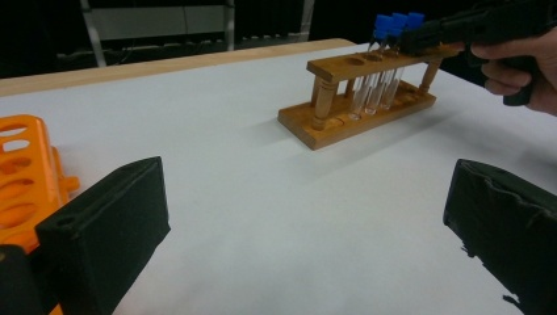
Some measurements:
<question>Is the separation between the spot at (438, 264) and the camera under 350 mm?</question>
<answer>yes</answer>
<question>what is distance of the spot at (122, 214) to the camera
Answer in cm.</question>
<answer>6.8 cm</answer>
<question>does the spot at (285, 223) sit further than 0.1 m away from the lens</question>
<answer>yes</answer>
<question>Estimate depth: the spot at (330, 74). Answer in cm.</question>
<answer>25.5 cm</answer>
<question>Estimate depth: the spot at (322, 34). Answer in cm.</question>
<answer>148.4 cm</answer>
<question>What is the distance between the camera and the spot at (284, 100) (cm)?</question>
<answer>38.5 cm</answer>
